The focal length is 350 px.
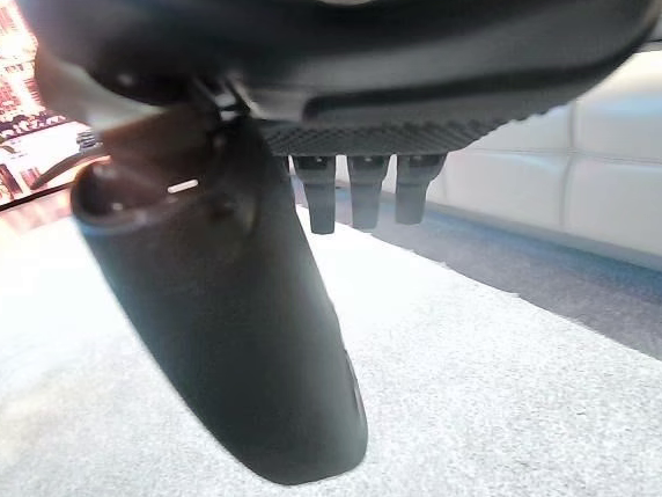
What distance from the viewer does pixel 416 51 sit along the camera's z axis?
45 millimetres

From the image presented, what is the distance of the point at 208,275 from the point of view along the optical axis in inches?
2.25

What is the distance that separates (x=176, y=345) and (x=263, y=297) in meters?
0.018

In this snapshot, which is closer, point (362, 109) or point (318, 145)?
point (362, 109)

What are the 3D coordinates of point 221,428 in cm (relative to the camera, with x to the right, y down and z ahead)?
(-2.2, 3.6, 7.0)

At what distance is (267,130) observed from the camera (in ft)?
0.202

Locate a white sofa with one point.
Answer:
(613, 182)

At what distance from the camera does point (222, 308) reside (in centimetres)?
5.9

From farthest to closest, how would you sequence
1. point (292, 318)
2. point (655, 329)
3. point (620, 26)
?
point (655, 329)
point (292, 318)
point (620, 26)

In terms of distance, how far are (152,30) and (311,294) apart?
0.047m

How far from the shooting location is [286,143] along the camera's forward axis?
7.1cm

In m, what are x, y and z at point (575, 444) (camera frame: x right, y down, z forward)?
(0.275, 0.220, 0.387)

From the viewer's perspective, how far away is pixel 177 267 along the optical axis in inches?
2.20

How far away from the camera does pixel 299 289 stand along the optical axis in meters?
0.064

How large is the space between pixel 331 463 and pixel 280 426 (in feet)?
0.064

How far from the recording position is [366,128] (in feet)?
0.209

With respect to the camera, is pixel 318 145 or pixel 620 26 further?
pixel 318 145
